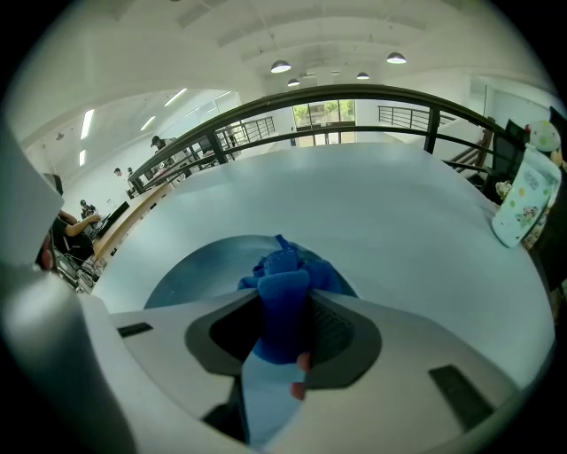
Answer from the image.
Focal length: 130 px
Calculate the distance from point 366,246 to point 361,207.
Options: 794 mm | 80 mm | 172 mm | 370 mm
80 mm
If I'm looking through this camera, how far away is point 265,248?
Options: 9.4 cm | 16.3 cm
16.3 cm
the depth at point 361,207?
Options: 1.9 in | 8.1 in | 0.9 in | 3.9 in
8.1 in
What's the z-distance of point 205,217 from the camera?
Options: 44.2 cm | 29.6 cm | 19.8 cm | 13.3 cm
29.6 cm
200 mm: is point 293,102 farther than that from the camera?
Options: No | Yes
Yes
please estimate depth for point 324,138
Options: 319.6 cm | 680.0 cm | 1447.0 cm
680.0 cm
